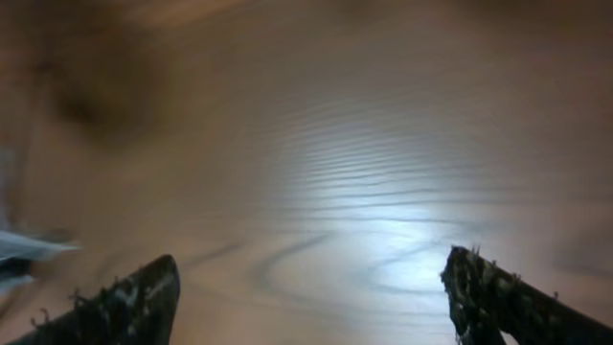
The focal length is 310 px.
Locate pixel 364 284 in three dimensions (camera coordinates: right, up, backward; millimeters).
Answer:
(49, -92, -252)

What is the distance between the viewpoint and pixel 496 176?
195 millimetres

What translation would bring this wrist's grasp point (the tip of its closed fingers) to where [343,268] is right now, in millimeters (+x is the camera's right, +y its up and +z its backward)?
(32, -45, -158)

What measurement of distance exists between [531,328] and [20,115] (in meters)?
0.402

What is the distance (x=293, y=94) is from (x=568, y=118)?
0.163 metres

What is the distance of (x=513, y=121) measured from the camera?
0.594 feet

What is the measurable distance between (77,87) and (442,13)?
0.943ft

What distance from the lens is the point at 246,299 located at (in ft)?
0.974

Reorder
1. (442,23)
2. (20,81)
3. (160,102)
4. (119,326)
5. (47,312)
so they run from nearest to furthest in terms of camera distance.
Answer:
(119,326)
(442,23)
(160,102)
(20,81)
(47,312)

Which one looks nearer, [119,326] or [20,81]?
[119,326]

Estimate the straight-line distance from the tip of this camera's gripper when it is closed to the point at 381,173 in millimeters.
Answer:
136

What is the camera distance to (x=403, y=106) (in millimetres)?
196

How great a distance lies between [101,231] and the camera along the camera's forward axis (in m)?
0.322

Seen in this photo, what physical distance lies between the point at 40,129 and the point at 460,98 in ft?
1.188

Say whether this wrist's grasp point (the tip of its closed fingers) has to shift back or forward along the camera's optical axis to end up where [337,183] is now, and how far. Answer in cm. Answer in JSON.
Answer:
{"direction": "forward", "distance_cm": 13.3}

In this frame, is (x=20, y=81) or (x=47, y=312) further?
(x=47, y=312)

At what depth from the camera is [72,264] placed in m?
0.358

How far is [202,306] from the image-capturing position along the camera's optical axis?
12.57 inches

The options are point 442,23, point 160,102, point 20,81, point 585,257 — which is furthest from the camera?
point 20,81

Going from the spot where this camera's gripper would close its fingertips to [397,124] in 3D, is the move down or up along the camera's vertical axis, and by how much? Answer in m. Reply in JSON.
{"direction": "up", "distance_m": 0.065}

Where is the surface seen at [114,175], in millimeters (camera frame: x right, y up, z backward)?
(-177, -4, -288)

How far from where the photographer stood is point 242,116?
0.229 m

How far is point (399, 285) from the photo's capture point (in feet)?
0.798

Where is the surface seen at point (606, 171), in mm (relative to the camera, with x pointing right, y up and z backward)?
(174, 0, -177)

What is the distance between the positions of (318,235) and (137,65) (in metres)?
0.194

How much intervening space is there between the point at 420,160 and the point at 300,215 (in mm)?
99

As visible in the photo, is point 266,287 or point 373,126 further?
point 266,287
